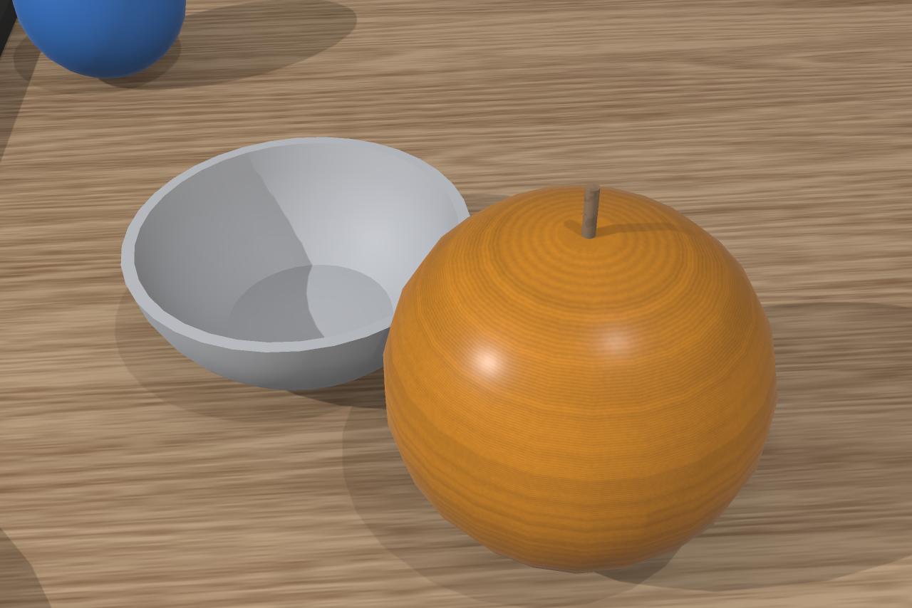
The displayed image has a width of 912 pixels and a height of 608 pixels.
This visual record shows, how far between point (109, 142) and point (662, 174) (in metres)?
0.18

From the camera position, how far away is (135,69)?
355 mm

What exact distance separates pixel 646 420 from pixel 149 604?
0.11 meters

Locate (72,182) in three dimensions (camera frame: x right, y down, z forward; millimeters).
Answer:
(-118, -37, 320)

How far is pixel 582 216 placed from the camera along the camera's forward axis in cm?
18.6

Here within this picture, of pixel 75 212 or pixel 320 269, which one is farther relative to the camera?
pixel 75 212

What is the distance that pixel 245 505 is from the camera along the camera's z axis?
0.23m

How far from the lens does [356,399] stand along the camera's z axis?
0.818 feet

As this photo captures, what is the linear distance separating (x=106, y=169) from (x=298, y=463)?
14.1 centimetres

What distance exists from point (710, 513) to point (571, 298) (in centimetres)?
4.8

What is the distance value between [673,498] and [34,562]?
0.436ft

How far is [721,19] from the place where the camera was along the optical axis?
394 mm

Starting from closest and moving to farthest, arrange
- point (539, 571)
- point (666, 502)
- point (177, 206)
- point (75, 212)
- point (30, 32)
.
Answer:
point (666, 502) → point (539, 571) → point (177, 206) → point (75, 212) → point (30, 32)

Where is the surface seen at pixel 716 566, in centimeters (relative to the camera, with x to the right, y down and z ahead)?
(5.4, 5.4, 21.3)

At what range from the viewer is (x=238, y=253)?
0.907 ft

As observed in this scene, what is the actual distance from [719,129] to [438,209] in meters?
0.12

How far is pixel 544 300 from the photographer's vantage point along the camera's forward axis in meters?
0.17

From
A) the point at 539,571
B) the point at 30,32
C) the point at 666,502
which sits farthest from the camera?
the point at 30,32

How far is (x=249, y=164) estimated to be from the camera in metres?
0.28

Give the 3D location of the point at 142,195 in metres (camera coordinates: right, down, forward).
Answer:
(-0.095, -0.033, 0.314)

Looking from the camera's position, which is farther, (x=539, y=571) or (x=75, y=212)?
(x=75, y=212)

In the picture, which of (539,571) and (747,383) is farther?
(539,571)

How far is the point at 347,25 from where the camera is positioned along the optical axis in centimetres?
39.5
